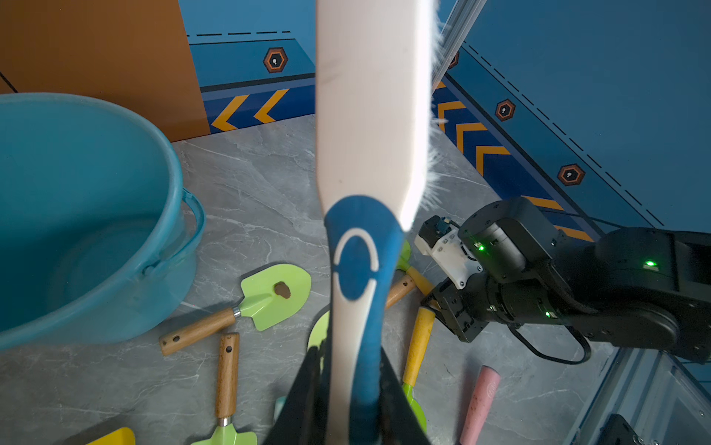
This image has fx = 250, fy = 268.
What's the distance from my viewpoint to the surface at (204, 272) in cm?

35.6 cm.

Please report the distance between the lens and the brush at (370, 96). Use cm.

5.3 cm.

From the camera's viewpoint, is the surface at (179, 22) closer in than the surface at (500, 177)? Answer yes or no.

Yes.

Work out which of the surface at (115, 428) and the surface at (114, 91) is closer to the camera.

The surface at (115, 428).

Is the surface at (145, 350) less than 74 cm away from where the picture was taken? Answer yes or no.

Yes.

Find the distance between the surface at (166, 58) and the camera. Use cm.

35.7 cm.

Now find how far the brush at (370, 96) is from the surface at (145, 350). Use cm.

38.9 cm.

